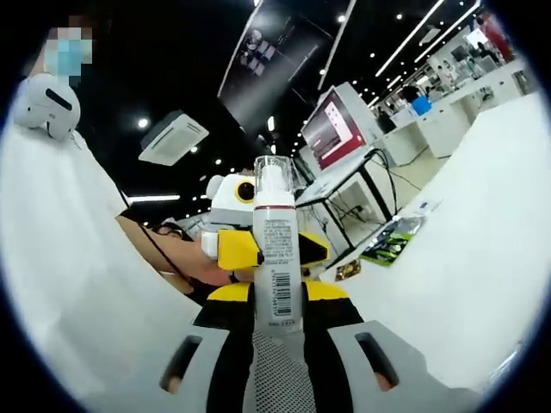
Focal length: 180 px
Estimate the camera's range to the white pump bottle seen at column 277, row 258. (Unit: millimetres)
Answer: 101 mm
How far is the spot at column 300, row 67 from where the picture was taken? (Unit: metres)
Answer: 0.485 m
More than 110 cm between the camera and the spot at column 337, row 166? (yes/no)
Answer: no
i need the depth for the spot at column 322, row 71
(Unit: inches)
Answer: 126.1 in
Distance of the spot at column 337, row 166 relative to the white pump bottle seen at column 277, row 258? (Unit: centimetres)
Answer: 63.1 cm
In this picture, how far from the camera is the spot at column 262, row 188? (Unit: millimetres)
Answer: 119 mm
